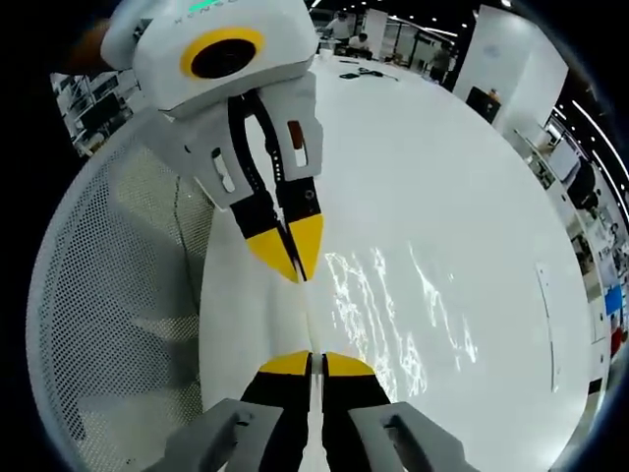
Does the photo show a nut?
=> No
Estimate depth: the spot at pixel <441, 212>. Roughly is fine.
=> ~27 cm
camera to the spot at pixel <436, 115> distance pls
Roughly is fine.
=> ~49 cm
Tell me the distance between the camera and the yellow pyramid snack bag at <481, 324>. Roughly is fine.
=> I can't tell, because I don't see any yellow pyramid snack bag.
